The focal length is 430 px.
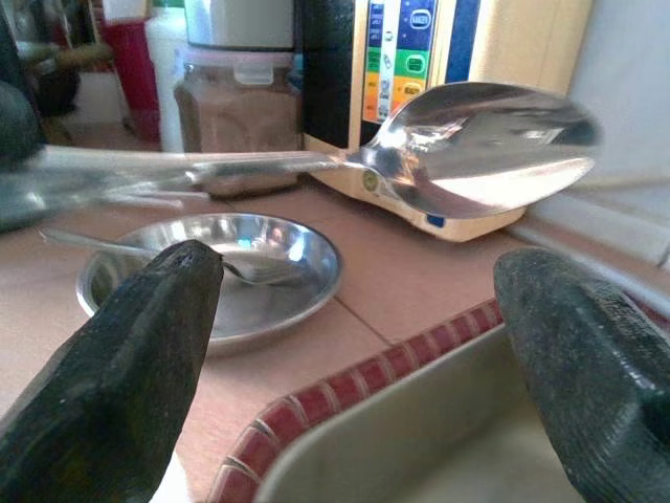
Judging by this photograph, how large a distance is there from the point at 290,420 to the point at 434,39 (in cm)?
27.2

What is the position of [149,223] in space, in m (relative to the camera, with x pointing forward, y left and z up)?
(0.398, 0.176, 0.020)

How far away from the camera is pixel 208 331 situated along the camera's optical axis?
91mm

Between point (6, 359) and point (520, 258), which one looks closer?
point (520, 258)

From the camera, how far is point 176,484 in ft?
0.57

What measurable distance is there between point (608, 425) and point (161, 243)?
30.9cm

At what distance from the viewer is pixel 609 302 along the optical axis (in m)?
0.07

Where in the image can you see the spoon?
[483, 147]

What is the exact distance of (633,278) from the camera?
1.076 feet

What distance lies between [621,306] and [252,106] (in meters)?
0.40

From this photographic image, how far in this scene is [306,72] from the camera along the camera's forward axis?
1.433ft

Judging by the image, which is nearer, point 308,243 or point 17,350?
point 17,350

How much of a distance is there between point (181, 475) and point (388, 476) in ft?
0.48

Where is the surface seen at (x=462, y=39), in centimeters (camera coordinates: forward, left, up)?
(28.6, -8.9, 14.2)

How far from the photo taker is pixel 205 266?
0.09 m

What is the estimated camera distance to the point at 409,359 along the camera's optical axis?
0.26m

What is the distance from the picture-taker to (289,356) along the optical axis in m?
0.25

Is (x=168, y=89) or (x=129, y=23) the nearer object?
(x=168, y=89)
